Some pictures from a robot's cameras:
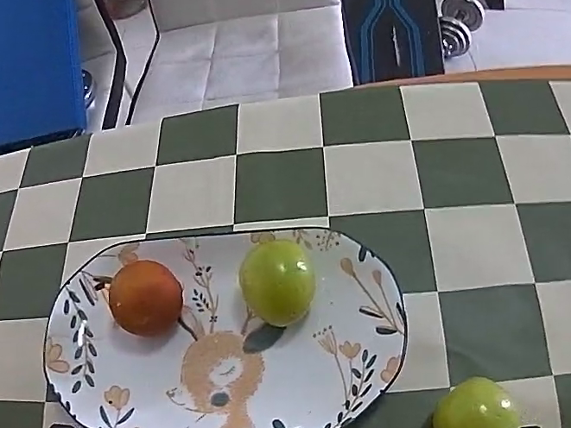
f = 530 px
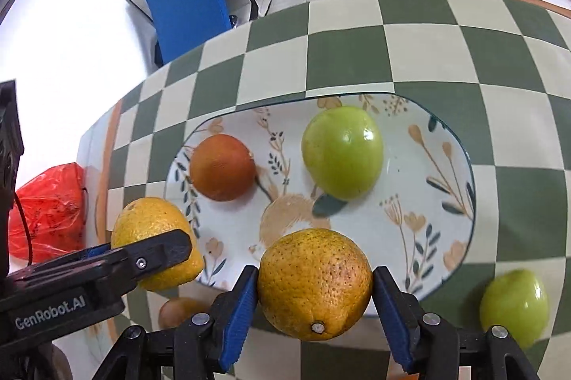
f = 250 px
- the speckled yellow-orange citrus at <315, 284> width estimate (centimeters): 5.1
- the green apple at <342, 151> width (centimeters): 5.0
